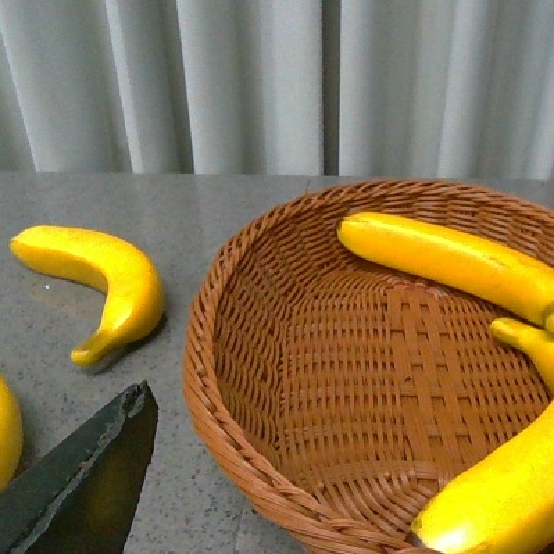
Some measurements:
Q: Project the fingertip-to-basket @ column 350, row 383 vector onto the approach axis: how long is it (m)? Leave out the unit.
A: 0.173
